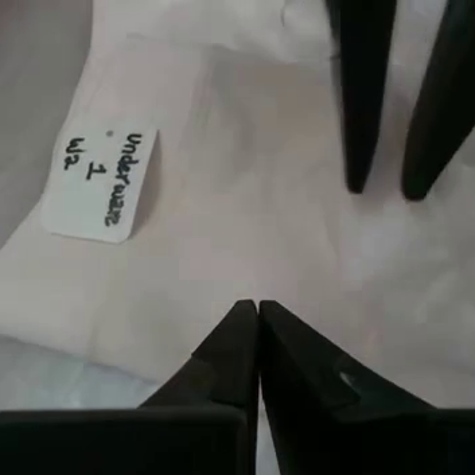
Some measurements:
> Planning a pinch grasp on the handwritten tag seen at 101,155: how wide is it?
Roughly 0.033 metres.
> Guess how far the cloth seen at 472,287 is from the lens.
Roughly 0.132 metres.
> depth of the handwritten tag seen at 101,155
Roughly 0.155 metres.
